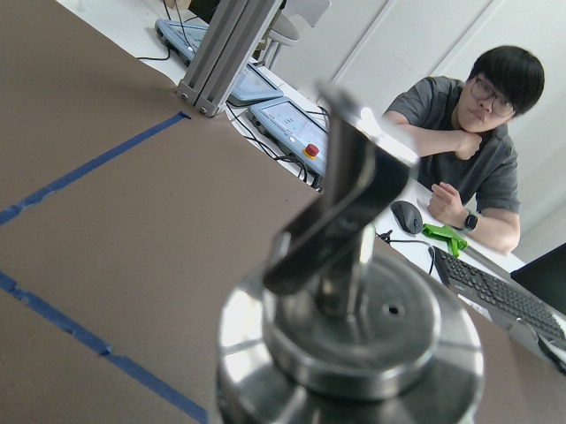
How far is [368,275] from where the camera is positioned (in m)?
0.16

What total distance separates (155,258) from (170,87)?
32.4 centimetres

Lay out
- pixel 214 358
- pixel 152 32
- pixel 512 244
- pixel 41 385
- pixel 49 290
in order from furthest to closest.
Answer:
1. pixel 512 244
2. pixel 152 32
3. pixel 214 358
4. pixel 49 290
5. pixel 41 385

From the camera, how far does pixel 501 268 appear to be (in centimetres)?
113.0

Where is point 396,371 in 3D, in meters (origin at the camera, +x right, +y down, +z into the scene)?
(0.035, 0.051, 0.128)

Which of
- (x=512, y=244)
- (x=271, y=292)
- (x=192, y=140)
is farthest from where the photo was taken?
(x=512, y=244)

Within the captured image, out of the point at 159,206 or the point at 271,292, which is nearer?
the point at 271,292

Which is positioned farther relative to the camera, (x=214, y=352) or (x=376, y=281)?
(x=214, y=352)

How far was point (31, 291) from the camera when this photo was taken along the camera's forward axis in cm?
28.6

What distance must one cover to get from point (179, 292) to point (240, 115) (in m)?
0.62

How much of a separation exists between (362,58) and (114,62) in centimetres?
197.9

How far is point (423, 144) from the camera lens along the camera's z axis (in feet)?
3.95

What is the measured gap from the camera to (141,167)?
44.5 cm

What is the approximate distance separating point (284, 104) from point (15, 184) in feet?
2.54

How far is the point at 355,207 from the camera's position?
0.402ft

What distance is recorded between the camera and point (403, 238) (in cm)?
94.3

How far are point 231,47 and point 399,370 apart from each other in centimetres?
49.9

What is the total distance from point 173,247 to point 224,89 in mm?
271

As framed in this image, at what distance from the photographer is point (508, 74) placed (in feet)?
3.57

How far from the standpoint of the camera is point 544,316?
1.03 m

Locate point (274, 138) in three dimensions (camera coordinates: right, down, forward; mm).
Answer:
(-21, -162, 914)

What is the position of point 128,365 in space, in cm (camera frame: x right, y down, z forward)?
(-11.0, 10.9, 28.8)

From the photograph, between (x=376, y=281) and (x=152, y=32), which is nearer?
(x=376, y=281)
